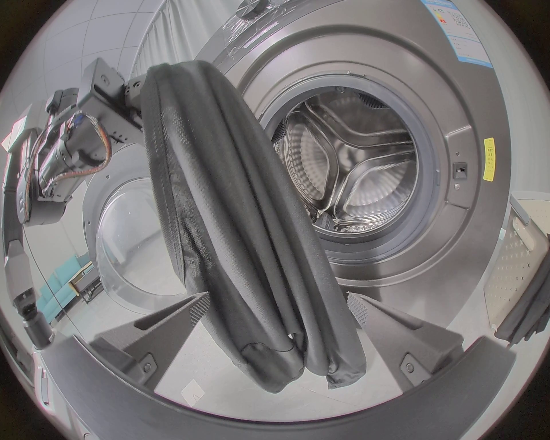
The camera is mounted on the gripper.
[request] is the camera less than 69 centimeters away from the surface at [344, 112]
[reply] Yep.
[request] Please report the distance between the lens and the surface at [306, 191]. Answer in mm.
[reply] Looks like 598 millimeters.
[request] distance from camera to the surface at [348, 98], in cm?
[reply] 34.3 centimeters.
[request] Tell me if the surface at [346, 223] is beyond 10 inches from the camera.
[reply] Yep.
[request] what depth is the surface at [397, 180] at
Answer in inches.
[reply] The camera is 15.2 inches from the surface at [397, 180].
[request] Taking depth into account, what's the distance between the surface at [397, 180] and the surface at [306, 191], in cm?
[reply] Somewhere around 33.8 centimeters.
